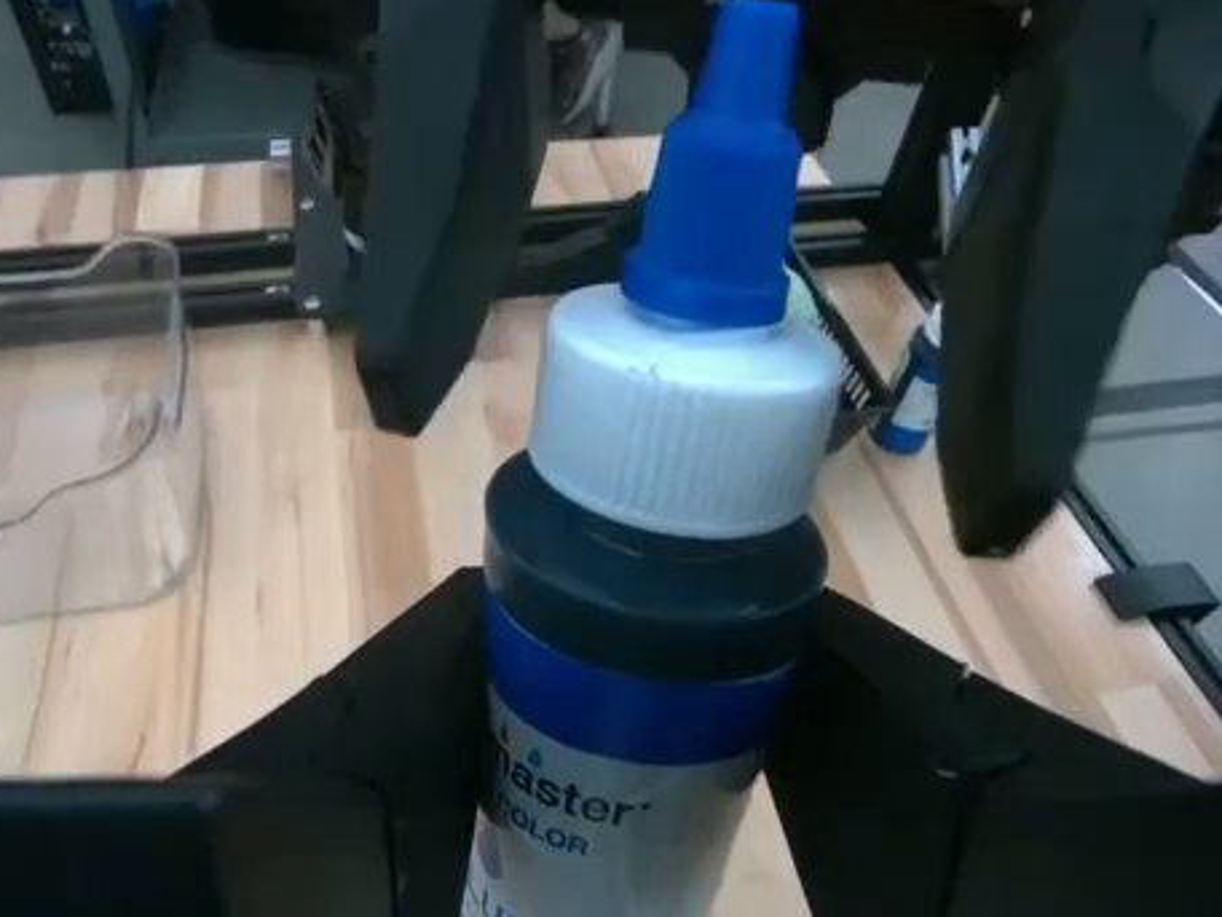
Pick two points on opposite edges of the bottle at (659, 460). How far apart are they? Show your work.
Real size: about 2.6 cm
Opposite edges: (528, 450), (817, 474)
Size in the image = sqrt((817 - 528)^2 + (474 - 450)^2) = 290 px
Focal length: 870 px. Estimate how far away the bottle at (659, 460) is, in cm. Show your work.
Distance from the camera = focal length * real size / size in the image = 870 * 2.6 / 290 = 7.8 cm
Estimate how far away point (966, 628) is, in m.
0.444
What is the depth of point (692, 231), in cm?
7.0
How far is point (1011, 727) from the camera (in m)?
0.064
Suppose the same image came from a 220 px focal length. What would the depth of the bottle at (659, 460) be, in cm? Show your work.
Distance from the camera = focal length * real size / size in the image = 220 * 2.6 / 290 = 2.0 cm
